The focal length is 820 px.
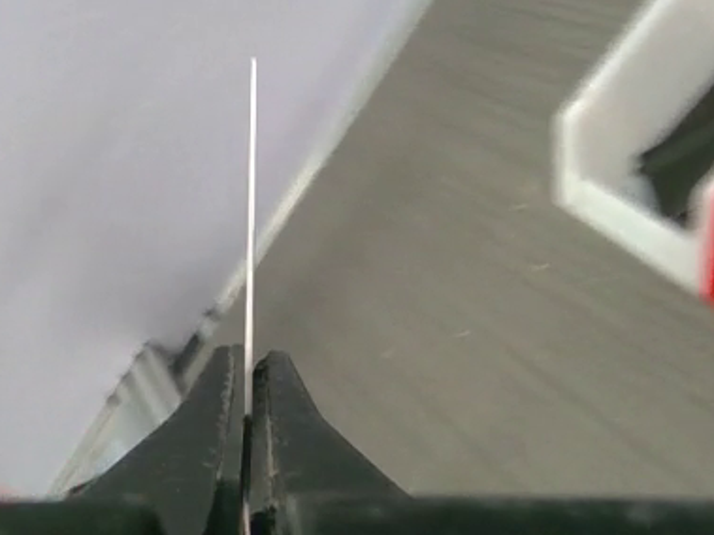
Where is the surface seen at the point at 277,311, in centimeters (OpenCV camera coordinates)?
(-7.5, 4.1, 75.1)

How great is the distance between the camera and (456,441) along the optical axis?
56.3 cm

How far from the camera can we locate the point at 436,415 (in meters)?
0.58

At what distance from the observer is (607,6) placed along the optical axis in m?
0.62

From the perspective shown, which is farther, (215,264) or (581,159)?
(215,264)

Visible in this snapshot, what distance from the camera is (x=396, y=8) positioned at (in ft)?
2.86

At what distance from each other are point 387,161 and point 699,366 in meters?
0.34

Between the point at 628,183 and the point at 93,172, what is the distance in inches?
19.53

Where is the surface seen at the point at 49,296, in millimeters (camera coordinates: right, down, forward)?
(-318, 30, 814)

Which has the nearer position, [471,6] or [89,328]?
[471,6]

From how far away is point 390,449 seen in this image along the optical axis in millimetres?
600

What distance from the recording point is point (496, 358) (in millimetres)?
566

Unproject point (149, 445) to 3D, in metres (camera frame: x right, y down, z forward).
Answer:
(-0.024, 0.021, 0.093)

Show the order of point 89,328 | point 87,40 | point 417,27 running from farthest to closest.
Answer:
point 89,328
point 417,27
point 87,40

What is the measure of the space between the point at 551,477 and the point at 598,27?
1.078 ft

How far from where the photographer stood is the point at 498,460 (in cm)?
53.6

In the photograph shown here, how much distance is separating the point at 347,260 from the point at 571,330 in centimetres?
23.3

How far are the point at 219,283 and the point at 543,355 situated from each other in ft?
1.52

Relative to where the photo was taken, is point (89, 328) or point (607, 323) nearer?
point (607, 323)

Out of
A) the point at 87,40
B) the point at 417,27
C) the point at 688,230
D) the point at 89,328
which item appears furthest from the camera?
the point at 89,328

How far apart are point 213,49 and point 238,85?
4.7cm

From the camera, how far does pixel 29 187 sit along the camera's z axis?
2.471 ft

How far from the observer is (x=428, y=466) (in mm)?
572
